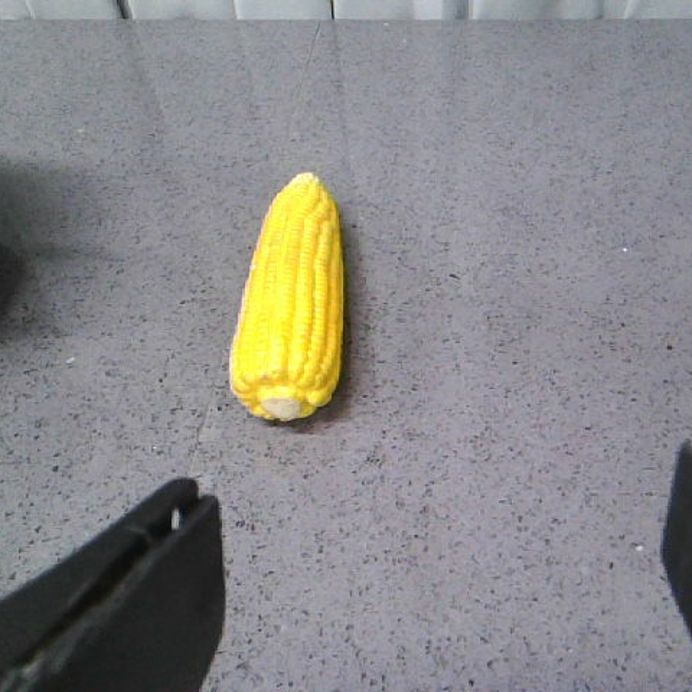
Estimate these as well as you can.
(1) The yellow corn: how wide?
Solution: 1.9 inches.
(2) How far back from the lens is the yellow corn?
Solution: 12.7 inches.
